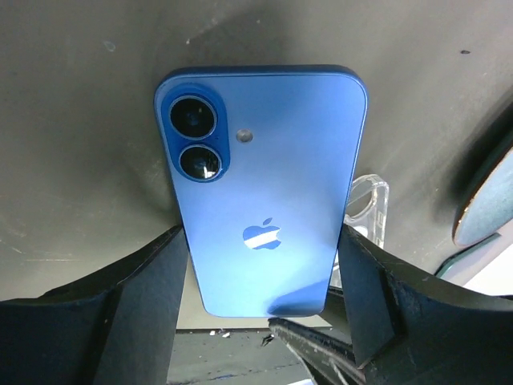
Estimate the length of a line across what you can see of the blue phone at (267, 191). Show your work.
Actual size ≈ 6.8 cm
Endpoints: (175, 191), (349, 191)
Size in pixels = 349 - 175 = 174 px
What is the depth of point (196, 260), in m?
0.149
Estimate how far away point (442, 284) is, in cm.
8.1
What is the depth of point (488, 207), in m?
0.346
